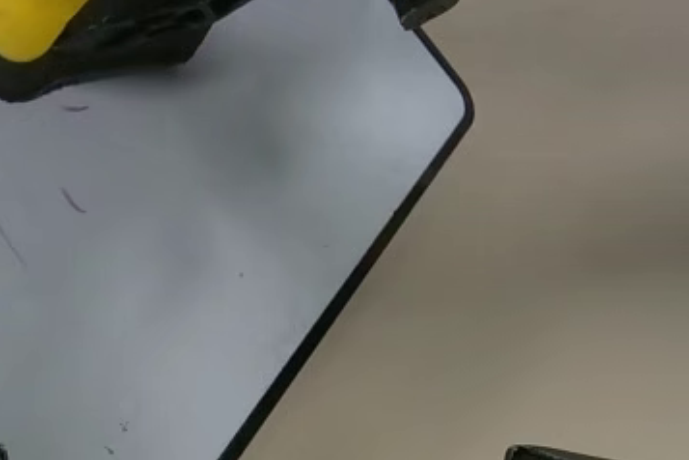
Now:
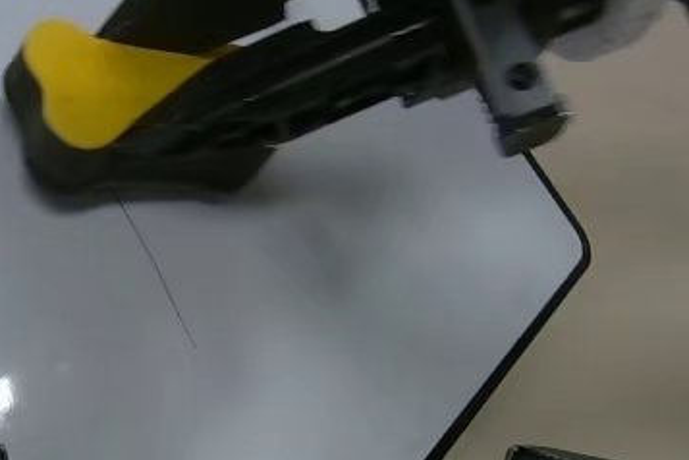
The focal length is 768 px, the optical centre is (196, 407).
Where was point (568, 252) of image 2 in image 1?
[449, 112]
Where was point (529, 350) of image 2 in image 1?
[414, 222]
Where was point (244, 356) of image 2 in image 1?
[84, 270]
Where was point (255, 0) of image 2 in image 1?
out of view
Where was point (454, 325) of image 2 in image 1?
[325, 206]
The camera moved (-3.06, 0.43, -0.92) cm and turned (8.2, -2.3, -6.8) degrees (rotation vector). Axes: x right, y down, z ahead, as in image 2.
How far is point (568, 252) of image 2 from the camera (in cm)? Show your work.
Match in image 1: (449, 112)
Lens distortion: small
Corrected for the turn = (449, 112) rotated by (-8.2, 2.3, 6.8) degrees = (499, 261)
Disparity in x = 499 - 568 = -69 px
Pixels from centre = 499 - 196 = 303 px
Depth = (focal length · move right - pixels from centre · move ahead) / disparity = (768 · (-3.06) - 303 · (-0.92)) / (-69) = (-2350.08 - (-278.76)) / (-69) = -2071.32 / (-69) = 30.0 cm
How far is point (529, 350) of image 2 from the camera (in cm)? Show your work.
Match in image 1: (414, 222)
Lens distortion: small
Corrected for the turn = (414, 222) rotated by (-8.2, 2.3, 6.8) degrees = (456, 362)
Disparity in x = 456 - 529 = -73 px
Pixels from centre = 456 - 196 = 260 px
Depth = (focal length · move right - pixels from centre · move ahead) / disparity = (768 · (-3.06) - 260 · (-0.92)) / (-73) = (-2350.08 - (-239.2)) / (-73) = -2110.88 / (-73) = 28.9 cm
